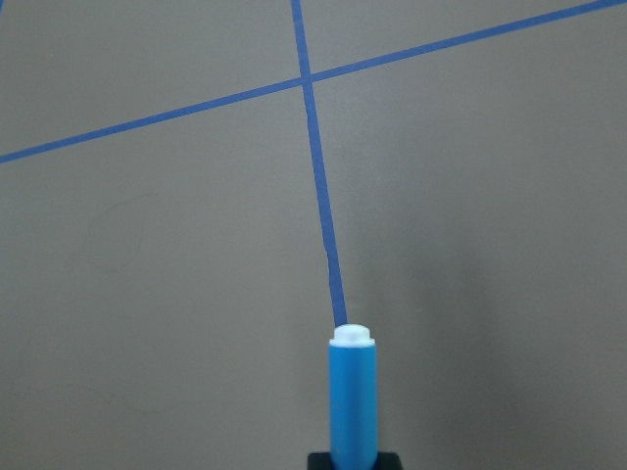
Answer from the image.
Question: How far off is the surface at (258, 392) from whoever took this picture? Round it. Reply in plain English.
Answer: The z-distance from the camera to the surface at (258, 392) is 0.34 m.

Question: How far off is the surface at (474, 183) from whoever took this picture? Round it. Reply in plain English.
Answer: The z-distance from the camera to the surface at (474, 183) is 0.37 m.

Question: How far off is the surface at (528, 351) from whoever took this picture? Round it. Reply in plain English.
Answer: The z-distance from the camera to the surface at (528, 351) is 0.31 m.

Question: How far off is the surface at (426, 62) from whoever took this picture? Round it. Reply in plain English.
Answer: The z-distance from the camera to the surface at (426, 62) is 0.42 m.

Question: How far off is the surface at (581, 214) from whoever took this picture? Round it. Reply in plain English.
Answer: The z-distance from the camera to the surface at (581, 214) is 0.34 m.

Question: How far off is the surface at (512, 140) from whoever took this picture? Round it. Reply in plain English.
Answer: The z-distance from the camera to the surface at (512, 140) is 0.37 m.

